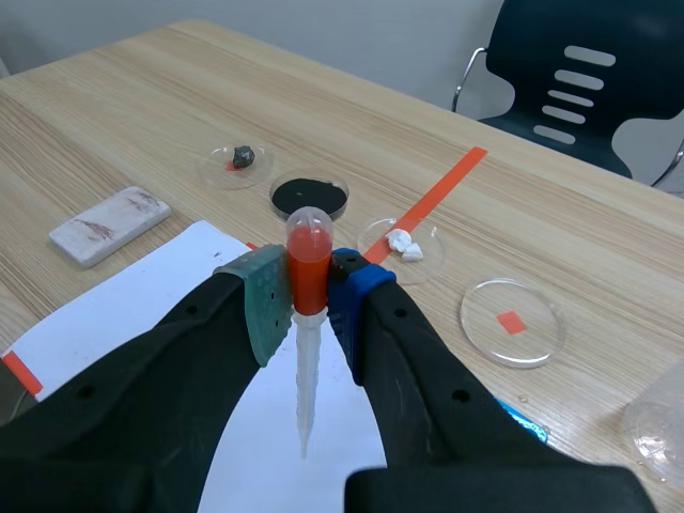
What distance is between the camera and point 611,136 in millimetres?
1030

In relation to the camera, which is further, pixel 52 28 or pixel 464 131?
pixel 52 28

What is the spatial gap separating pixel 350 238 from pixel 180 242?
174 millimetres

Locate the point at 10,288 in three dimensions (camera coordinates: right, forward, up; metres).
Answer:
(-0.314, 0.383, -0.032)

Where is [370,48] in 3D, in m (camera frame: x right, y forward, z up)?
(0.061, 1.176, 0.582)

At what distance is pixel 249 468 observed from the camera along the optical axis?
287mm

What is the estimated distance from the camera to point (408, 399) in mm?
72

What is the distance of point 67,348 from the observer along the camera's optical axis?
1.124 feet

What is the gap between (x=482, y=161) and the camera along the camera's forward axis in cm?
53.7

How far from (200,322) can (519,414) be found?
30.4 cm

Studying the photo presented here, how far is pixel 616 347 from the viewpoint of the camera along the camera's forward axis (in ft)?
1.178

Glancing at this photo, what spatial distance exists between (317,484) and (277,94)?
54.1cm

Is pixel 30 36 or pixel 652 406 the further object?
pixel 30 36

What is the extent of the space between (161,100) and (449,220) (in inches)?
18.09

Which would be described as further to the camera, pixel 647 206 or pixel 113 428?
pixel 647 206

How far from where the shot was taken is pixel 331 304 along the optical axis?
0.118 meters

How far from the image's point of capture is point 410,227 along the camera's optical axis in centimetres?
45.2
